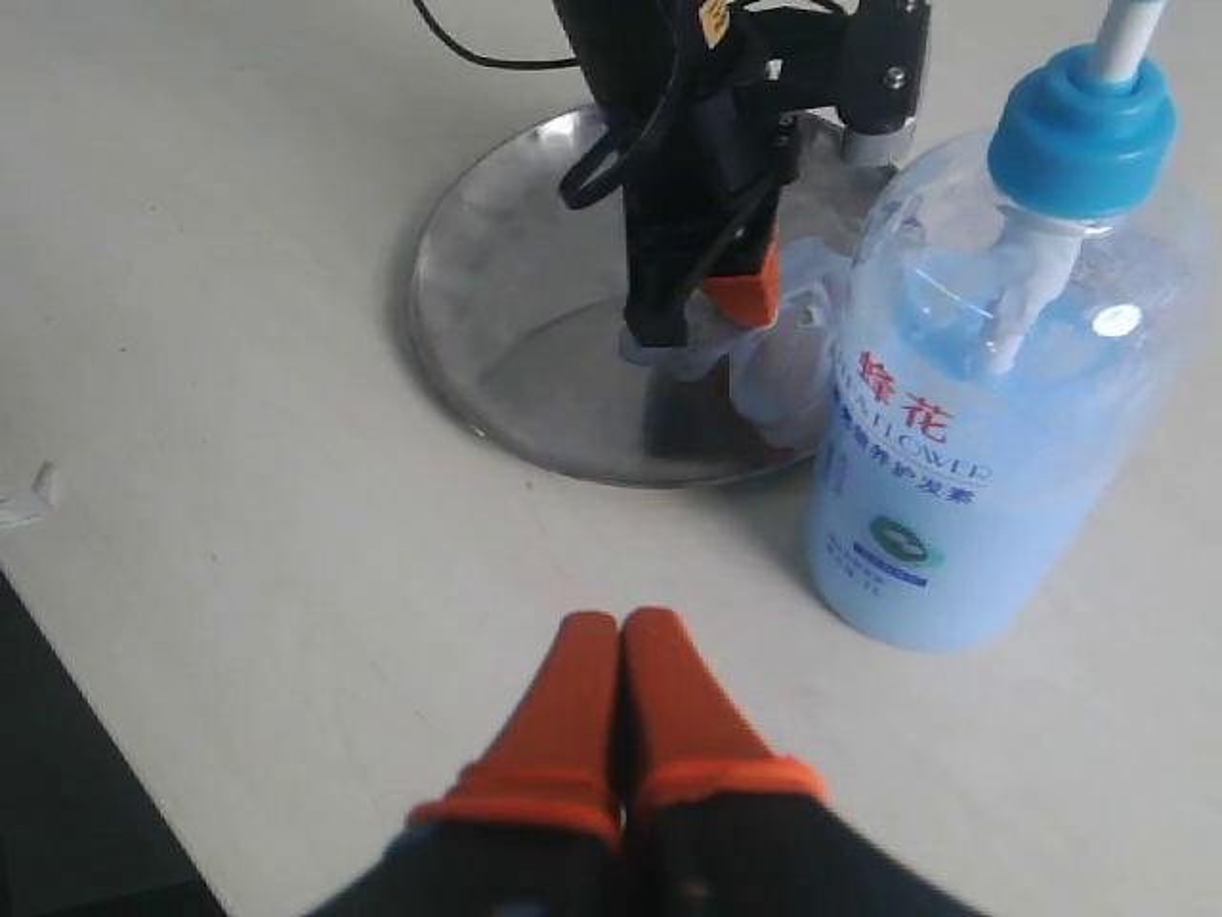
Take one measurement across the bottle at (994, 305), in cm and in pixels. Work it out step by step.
Real size ≈ 8.4 cm
Endpoints: (866, 229), (1151, 398)
Size in the image = √((1151 - 866)² + (398 - 229)²) = 331 px
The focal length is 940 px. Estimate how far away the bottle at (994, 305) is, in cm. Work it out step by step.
Depth = focal length · real size / size in the image = 940 · 8.4 / 331 = 23.9 cm
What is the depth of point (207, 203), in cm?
53.9
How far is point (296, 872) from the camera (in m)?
0.335
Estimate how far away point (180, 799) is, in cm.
35.3
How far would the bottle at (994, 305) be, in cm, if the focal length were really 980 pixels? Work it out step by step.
Depth = focal length · real size / size in the image = 980 · 8.4 / 331 = 24.9 cm
